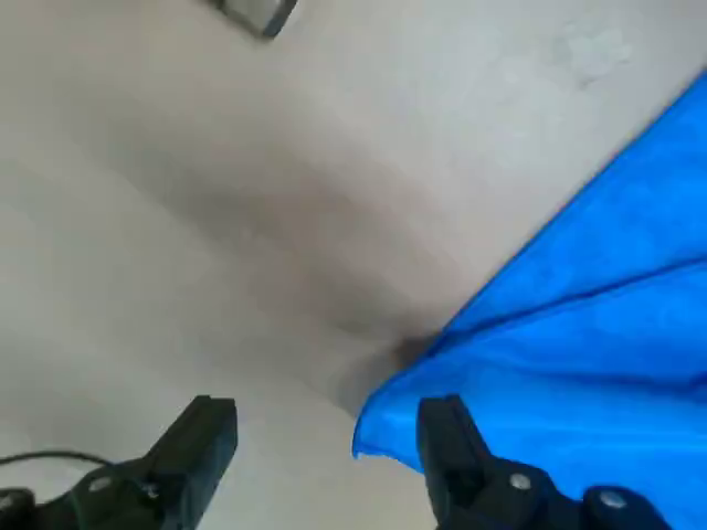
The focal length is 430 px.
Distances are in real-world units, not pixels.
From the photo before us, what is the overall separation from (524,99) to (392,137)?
6.4 cm

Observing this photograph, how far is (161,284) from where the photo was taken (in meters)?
0.247

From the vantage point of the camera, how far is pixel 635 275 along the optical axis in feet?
0.715

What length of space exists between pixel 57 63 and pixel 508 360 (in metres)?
0.282

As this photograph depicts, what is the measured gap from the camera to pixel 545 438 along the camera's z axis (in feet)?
0.812

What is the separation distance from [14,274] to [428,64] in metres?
0.263

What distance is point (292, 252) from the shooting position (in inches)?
9.24

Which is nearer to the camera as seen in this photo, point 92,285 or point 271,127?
point 271,127

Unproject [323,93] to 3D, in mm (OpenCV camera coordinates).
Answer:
(-16, -86, 208)

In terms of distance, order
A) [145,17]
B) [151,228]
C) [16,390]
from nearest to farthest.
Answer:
1. [145,17]
2. [151,228]
3. [16,390]

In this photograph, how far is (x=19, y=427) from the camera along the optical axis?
0.958ft

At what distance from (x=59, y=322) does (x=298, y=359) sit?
151 millimetres

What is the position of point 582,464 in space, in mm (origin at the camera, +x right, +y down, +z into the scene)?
(137, 118, 256)

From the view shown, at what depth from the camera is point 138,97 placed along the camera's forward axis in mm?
214

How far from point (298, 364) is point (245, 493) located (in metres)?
0.113

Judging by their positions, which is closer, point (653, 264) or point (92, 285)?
point (653, 264)

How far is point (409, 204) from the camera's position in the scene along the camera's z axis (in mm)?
221

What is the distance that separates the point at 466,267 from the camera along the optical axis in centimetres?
22.9

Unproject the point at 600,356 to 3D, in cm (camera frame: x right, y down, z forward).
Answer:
(13.4, 4.8, 23.3)

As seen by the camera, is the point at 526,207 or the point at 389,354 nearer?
the point at 526,207

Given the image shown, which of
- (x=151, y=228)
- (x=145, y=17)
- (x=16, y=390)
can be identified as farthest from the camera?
(x=16, y=390)

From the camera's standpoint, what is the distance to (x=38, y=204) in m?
0.237

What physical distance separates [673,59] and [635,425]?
0.194m
